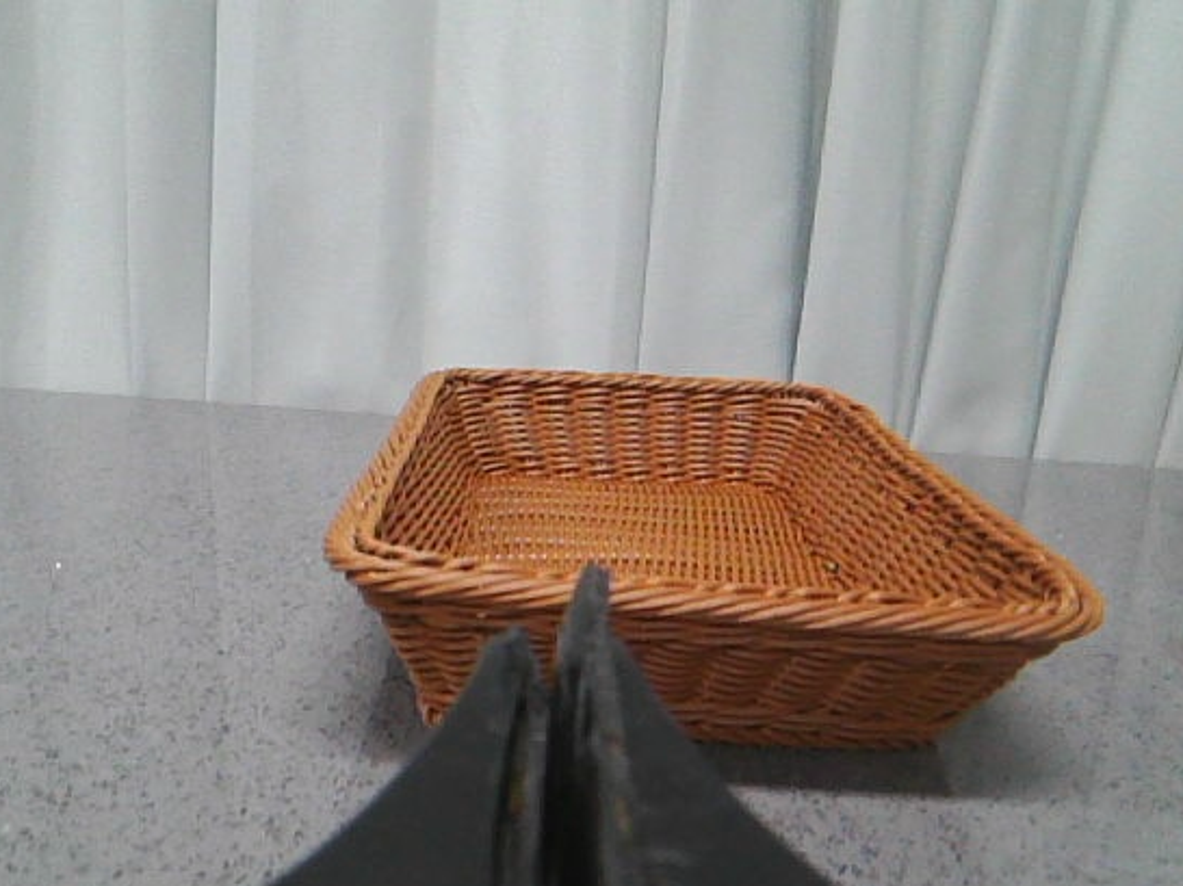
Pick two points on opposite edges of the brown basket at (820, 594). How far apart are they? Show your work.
True size ≈ 23.8 cm
Opposite edges: (328, 538), (1083, 580)
Size in pixels = √((1083 − 328)² + (580 − 538)²) = 756 px
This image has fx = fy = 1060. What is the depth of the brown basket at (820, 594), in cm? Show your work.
Depth = focal length × true size / size in pixels = 1060 × 23.8 / 756 = 33.4 cm
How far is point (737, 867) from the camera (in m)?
0.072
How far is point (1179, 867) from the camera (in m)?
0.307
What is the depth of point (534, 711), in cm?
10.7
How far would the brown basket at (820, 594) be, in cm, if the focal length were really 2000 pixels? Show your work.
Depth = focal length × true size / size in pixels = 2000 × 23.8 / 756 = 63.0 cm
